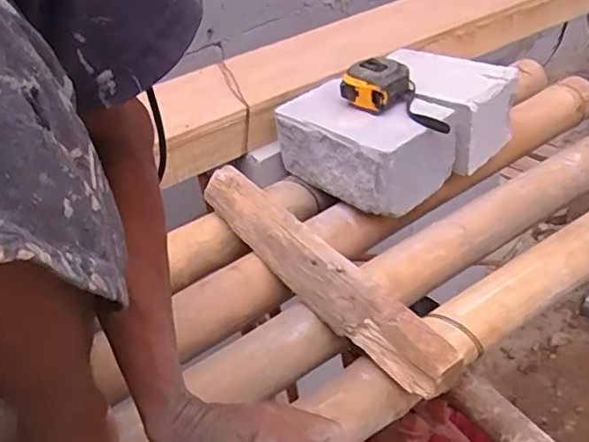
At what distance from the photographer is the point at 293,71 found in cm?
82.5

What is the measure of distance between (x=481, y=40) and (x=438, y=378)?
0.64 meters

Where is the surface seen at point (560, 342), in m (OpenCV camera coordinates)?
(1.088, 0.499, 2.383)

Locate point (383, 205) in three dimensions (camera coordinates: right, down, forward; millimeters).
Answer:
(100, -17, 649)

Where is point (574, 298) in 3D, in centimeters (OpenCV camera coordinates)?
(117.9, 32.4, 245.2)

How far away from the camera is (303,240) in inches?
24.05

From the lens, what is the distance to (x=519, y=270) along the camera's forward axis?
0.60 metres

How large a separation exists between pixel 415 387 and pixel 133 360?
0.799 feet

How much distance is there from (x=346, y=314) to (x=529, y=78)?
22.97 inches

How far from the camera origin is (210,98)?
85.6cm

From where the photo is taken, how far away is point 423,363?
0.49 m

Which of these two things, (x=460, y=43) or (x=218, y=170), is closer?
(x=218, y=170)

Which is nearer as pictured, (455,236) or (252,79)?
(455,236)

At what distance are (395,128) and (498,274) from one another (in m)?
0.19

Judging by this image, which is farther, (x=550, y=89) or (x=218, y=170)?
(x=550, y=89)

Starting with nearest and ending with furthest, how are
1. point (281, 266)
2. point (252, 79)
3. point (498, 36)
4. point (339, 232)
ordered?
point (281, 266) < point (339, 232) < point (252, 79) < point (498, 36)

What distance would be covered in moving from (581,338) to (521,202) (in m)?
1.97

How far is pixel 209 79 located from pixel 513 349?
193.6cm

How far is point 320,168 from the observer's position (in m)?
0.69

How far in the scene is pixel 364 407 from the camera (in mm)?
515

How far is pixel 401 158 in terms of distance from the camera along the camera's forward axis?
2.037ft

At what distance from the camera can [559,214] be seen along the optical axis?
28.93 inches

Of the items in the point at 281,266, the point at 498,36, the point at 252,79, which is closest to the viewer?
the point at 281,266
